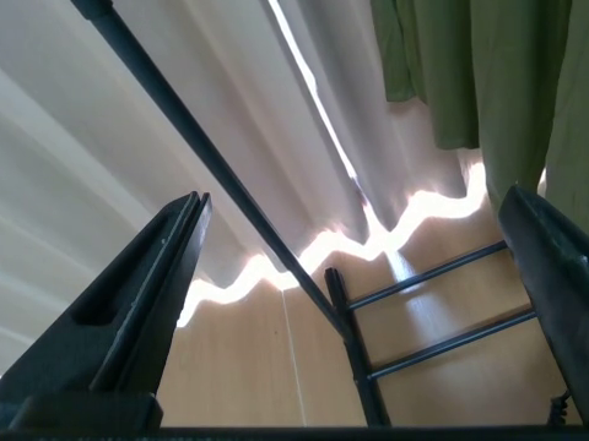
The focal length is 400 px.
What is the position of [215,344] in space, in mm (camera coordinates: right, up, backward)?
(-204, -323, -1052)

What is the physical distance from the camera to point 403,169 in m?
0.88

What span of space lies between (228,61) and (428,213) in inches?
23.43

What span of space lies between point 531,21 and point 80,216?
85.3cm

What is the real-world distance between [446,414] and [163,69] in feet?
2.62

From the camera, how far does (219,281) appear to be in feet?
3.45

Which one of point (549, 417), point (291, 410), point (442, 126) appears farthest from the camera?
point (291, 410)

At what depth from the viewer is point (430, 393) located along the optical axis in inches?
30.49

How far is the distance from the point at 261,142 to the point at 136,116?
0.23 m

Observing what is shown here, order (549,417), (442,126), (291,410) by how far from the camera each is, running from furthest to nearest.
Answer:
1. (291,410)
2. (549,417)
3. (442,126)

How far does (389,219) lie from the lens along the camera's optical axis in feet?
3.12

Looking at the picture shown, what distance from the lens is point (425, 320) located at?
869 millimetres

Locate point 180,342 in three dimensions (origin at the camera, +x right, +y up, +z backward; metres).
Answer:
(-0.308, -0.333, -1.112)

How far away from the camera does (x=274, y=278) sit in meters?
1.07

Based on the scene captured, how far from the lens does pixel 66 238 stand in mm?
878

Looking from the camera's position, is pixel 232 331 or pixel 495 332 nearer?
pixel 495 332

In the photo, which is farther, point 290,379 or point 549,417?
point 290,379

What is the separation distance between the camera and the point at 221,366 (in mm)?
1009

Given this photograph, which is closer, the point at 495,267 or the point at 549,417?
the point at 549,417

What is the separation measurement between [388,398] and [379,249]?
1.169 ft

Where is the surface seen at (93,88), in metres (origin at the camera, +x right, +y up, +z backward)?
(-0.322, 0.213, -0.667)

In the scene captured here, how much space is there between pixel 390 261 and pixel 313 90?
1.597 feet

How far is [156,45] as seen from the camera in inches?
24.75
